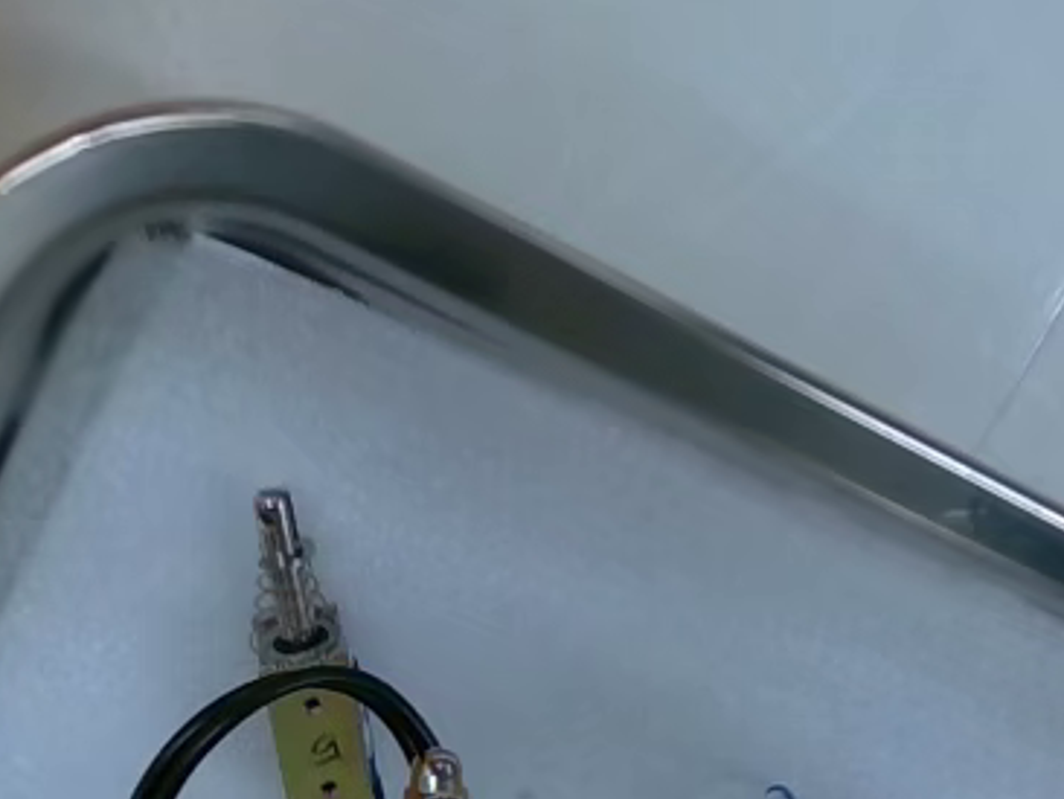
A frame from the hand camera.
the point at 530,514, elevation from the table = 0.0 inches
